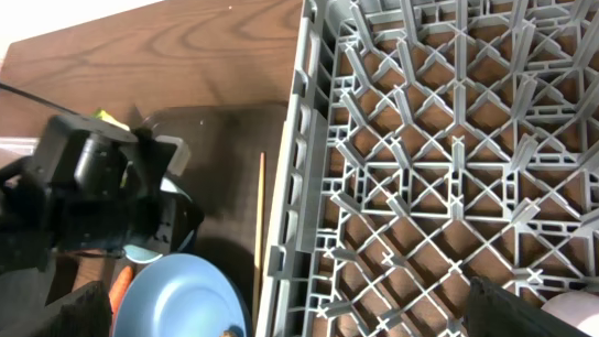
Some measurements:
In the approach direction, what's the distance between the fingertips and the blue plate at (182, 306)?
~29.4 cm
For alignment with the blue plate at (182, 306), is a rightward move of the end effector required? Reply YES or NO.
NO
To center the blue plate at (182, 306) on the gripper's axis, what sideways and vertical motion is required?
14.8 cm left, 28.5 cm down
